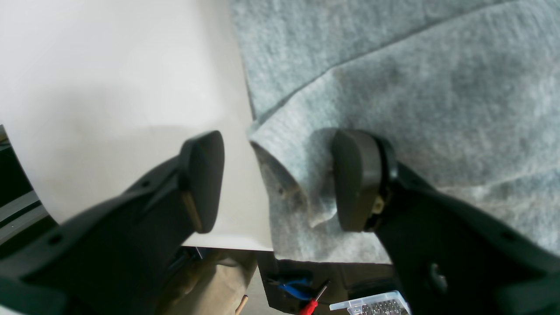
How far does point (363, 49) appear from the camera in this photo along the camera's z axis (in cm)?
11.5

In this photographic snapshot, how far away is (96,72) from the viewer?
0.183 m

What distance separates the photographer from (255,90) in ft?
0.440

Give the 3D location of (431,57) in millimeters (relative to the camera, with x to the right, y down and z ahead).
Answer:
(65, -46, 105)

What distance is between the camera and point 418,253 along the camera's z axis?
72mm

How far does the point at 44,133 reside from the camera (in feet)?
0.752

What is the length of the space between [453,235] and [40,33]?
0.958 ft

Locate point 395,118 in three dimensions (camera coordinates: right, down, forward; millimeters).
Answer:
(52, -19, 111)

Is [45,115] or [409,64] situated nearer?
[409,64]

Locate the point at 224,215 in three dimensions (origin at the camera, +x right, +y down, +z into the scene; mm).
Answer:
(-52, 48, 204)

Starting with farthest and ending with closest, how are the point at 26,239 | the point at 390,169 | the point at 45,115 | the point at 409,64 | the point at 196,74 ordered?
the point at 26,239
the point at 45,115
the point at 196,74
the point at 409,64
the point at 390,169

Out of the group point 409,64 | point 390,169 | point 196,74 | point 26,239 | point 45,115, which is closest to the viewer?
point 390,169

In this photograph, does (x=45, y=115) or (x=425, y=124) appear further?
(x=45, y=115)

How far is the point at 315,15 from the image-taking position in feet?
0.377

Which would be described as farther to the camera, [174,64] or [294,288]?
[294,288]

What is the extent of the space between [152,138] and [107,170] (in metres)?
0.071

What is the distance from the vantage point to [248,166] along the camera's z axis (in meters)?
0.175

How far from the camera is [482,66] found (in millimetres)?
100

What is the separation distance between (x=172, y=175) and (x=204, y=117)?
9.6 centimetres

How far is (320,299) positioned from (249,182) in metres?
0.575

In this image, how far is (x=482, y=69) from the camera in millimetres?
100

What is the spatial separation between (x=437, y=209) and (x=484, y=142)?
67 millimetres

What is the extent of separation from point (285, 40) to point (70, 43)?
177 mm
